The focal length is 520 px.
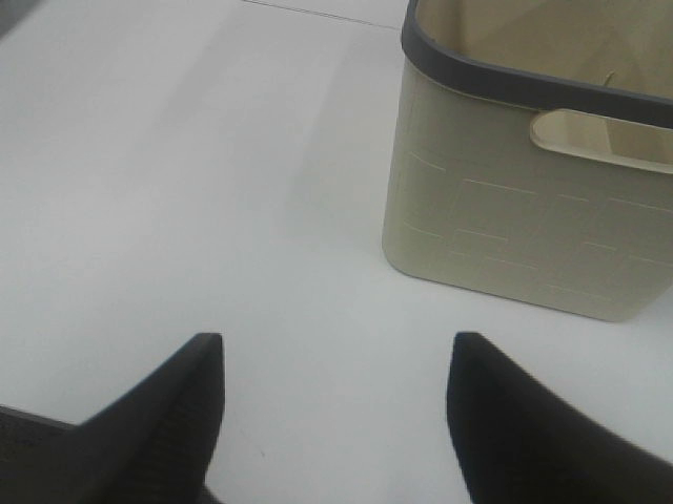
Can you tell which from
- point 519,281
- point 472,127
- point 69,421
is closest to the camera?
point 472,127

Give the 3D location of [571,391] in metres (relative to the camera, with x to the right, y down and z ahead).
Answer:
(0.167, 0.112, 0.378)

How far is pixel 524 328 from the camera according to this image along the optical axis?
40.9cm

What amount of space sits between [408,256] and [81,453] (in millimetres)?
340

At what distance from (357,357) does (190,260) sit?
0.517 feet

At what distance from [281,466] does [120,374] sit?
129 millimetres

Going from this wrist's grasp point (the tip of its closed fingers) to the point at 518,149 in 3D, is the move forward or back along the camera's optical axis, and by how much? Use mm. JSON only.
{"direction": "forward", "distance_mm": 164}

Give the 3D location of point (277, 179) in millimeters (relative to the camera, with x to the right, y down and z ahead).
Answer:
(-56, -52, 496)

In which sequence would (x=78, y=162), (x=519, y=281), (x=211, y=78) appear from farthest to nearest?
(x=211, y=78) > (x=78, y=162) > (x=519, y=281)

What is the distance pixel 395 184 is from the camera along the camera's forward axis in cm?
35.1

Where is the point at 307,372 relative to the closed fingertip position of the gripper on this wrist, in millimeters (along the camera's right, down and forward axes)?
(-21, 67, 255)

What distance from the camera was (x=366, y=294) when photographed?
0.420 metres

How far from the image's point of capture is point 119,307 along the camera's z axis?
40.0 centimetres

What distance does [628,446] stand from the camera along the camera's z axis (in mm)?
75

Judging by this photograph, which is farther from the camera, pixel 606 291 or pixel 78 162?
pixel 78 162

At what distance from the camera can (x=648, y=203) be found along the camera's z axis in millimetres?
297

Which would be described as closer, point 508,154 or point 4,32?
point 508,154

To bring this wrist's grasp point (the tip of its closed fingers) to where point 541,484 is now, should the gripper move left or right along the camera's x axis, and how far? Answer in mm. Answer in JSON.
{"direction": "right", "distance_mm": 28}

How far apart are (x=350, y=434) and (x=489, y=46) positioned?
0.403m

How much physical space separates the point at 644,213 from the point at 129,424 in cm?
30.9

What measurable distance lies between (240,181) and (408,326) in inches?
8.18

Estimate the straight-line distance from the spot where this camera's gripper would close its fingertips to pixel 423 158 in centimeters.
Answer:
20.9

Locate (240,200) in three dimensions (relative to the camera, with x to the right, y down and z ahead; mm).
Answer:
(-87, -31, 476)

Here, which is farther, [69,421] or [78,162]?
[78,162]

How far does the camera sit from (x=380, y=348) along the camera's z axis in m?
0.390

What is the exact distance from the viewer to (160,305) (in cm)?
40.3

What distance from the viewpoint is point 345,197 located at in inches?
19.13
